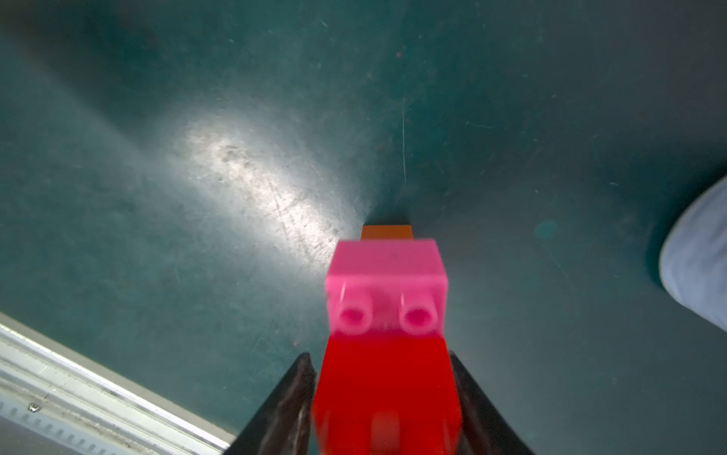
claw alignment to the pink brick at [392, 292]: 1cm to the right and 4cm up.
